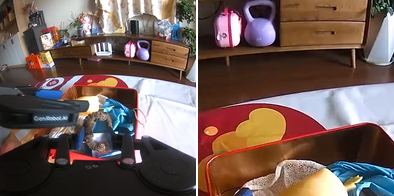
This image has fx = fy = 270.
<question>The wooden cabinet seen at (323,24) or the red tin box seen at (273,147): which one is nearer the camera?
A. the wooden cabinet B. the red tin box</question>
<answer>B</answer>
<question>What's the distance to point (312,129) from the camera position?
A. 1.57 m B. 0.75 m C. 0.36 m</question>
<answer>C</answer>
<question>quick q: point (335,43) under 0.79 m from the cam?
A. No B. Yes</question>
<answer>A</answer>
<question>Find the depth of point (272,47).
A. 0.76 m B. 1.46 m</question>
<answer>B</answer>
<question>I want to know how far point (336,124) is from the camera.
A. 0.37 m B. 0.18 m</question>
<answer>A</answer>
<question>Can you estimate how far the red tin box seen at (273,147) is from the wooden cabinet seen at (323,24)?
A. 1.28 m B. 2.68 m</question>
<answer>A</answer>
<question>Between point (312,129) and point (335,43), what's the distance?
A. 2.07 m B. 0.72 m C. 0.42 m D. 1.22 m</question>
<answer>D</answer>
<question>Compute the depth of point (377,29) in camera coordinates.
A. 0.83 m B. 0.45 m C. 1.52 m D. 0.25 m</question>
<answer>C</answer>
